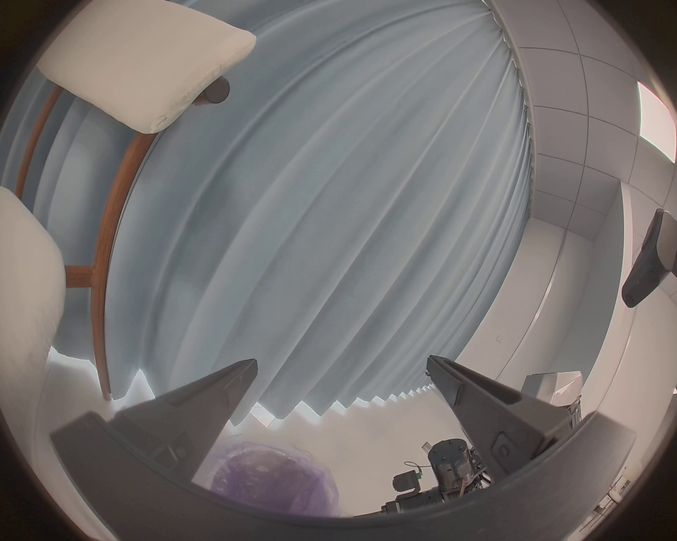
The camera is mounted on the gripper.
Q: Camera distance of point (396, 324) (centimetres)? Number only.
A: 61.5
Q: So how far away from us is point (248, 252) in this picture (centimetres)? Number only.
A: 29.6
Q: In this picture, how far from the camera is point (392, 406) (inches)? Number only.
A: 41.4
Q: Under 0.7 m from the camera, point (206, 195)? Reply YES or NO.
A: YES
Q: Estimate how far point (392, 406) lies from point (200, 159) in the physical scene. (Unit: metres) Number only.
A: 1.514
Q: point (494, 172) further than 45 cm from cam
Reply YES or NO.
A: YES
